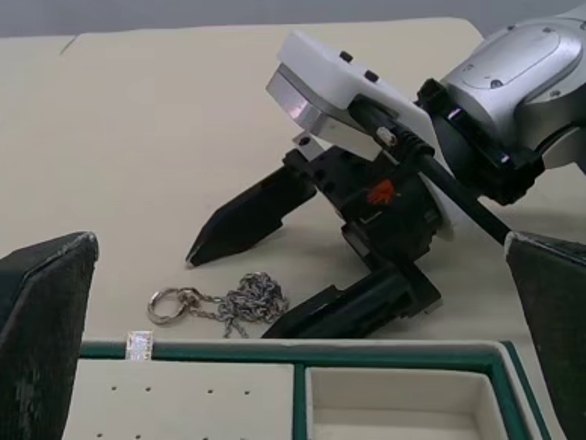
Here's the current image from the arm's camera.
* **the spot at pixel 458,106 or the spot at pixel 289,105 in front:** The spot at pixel 289,105.
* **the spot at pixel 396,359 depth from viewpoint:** 22.3 centimeters.
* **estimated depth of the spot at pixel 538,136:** 24.4 centimeters.
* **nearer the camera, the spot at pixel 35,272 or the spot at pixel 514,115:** The spot at pixel 35,272.
